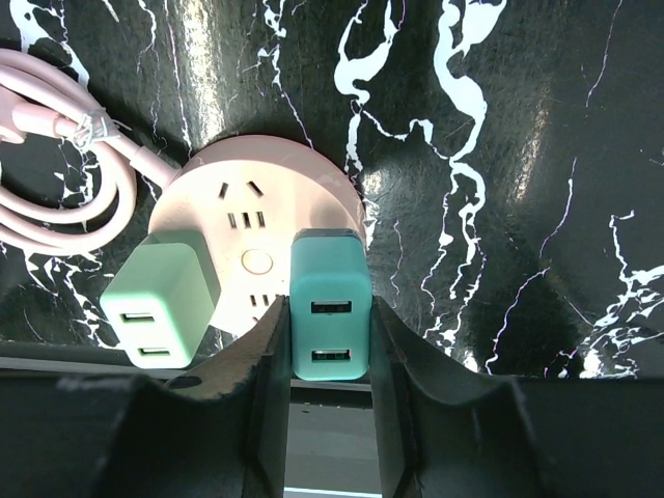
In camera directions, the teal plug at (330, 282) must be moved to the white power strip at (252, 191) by 3.2 cm to the left, 3.4 cm up and 4.1 cm forward.
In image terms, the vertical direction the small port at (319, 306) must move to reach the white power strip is up.
